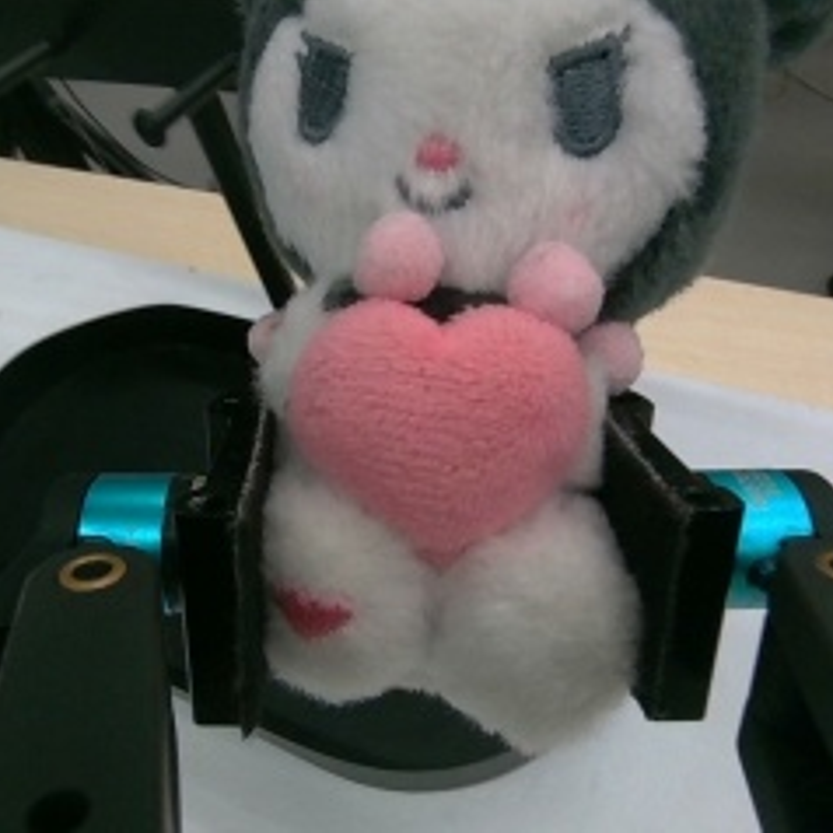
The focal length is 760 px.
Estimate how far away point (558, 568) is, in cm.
8.2
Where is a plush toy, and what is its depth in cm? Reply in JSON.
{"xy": [495, 138], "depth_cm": 8.0}
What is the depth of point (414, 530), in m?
0.08
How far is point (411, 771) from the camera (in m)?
0.23
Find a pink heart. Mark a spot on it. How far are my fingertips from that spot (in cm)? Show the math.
Where the fingertips would meet: at (403, 456), depth ≈ 11.2 cm
Pink heart: at (439, 411), depth ≈ 7.8 cm
Ahead = object depth − fingertip depth = 7.8 − 11.2 = -3.4 cm
Right of the fingertips ≈ 0.1 cm
Down from the fingertips ≈ -0.7 cm
Straight-line distance = √(ahead² + right² + down²) = √((-3.4)² + 0.1² + (-0.7)²) = 3.5 cm
